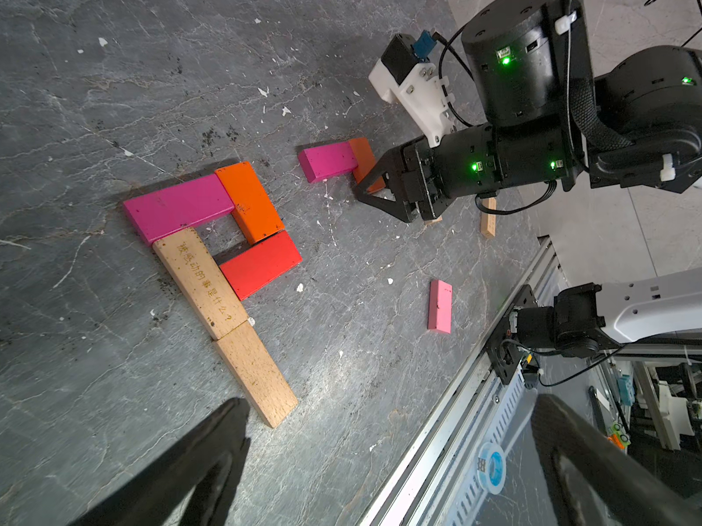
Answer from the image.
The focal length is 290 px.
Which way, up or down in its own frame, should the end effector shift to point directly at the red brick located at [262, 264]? down
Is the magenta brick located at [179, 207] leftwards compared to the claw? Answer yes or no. yes
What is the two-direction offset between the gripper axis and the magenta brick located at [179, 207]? left: 14.6 centimetres; up: 2.2 centimetres
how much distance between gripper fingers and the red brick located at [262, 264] 17.5 centimetres
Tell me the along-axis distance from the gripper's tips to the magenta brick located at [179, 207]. 13.1 centimetres
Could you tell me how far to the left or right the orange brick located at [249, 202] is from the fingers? left: 11.3 centimetres
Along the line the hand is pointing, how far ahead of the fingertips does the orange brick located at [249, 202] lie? 16.5 centimetres
